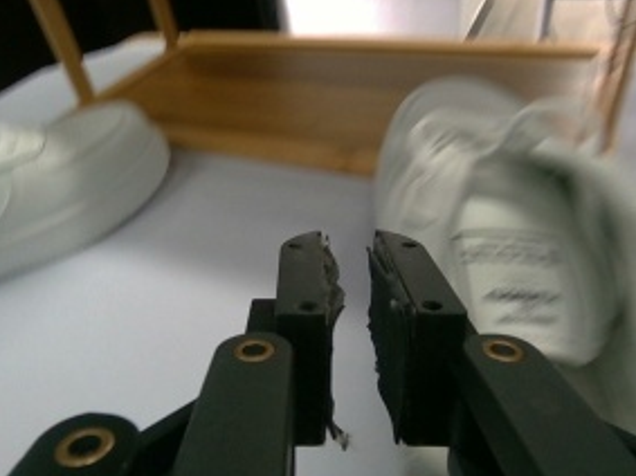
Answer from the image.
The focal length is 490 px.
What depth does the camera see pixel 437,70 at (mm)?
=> Approximately 434 mm
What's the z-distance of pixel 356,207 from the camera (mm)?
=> Approximately 314 mm
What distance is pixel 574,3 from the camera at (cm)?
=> Approximately 195.6 cm
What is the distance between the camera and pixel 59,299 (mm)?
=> Approximately 287 mm
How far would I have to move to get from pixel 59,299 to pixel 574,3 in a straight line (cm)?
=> Approximately 225.6 cm
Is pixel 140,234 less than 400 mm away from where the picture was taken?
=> Yes
